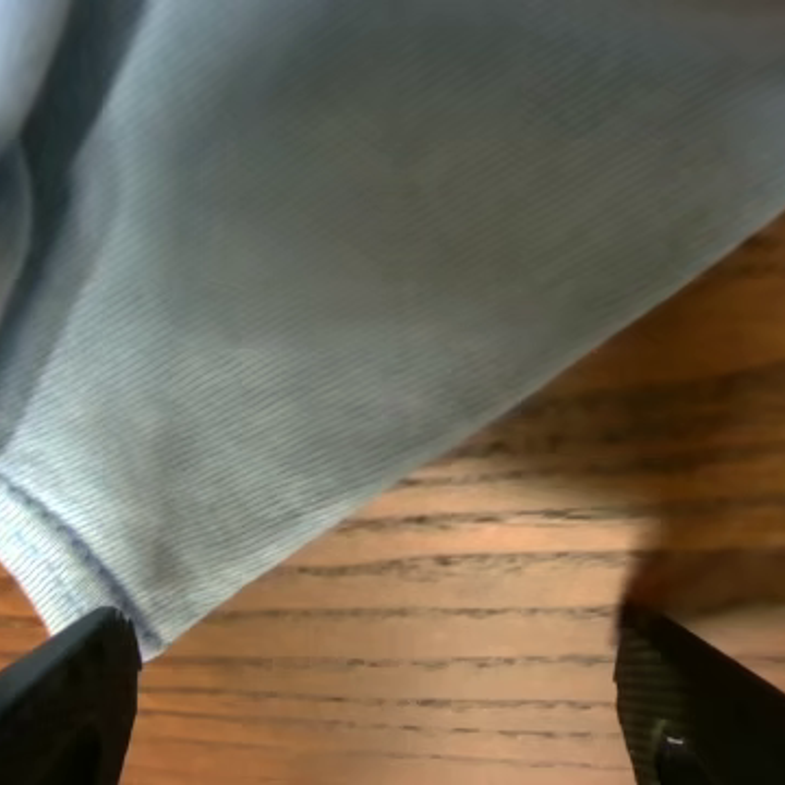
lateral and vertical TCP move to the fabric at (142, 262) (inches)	left by 1.1, up by 1.9
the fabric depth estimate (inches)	3.4
